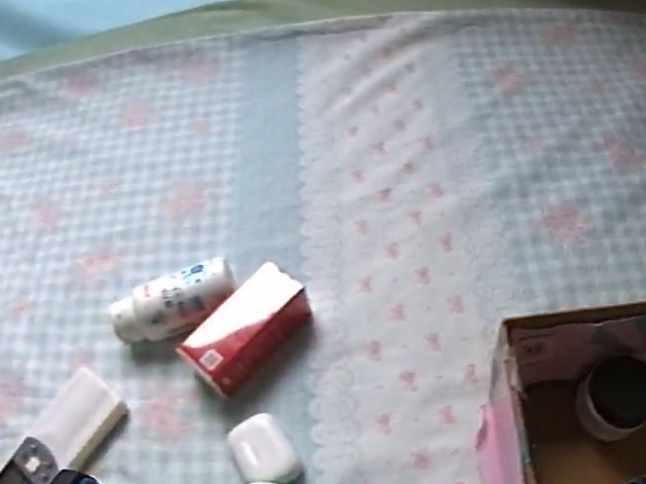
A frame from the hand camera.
Does the white remote seen at (58, 443) need to move down or up in the image so that it reaches the red carton seen at (247, 334)?
up
When the white remote seen at (58, 443) is moved to the red carton seen at (247, 334), does it go right or left in the photo?
right
Looking at this image, is the red carton seen at (247, 334) narrow enough for a gripper whose fingers open to 0.1 metres?
yes
Which horizontal direction in the frame leads the earbud case seen at (262, 446) to the white remote seen at (58, 443)?
left
Is the red carton seen at (247, 334) sitting left or right of the dark jar seen at (618, 393) in the photo?
left
Horizontally in the photo, is the path from the white bottle seen at (168, 298) to the white remote seen at (58, 443) to the right or to the left?
left
in the photo, does the earbud case seen at (262, 446) have to go down or up to get to the white bottle seen at (168, 298)?
up
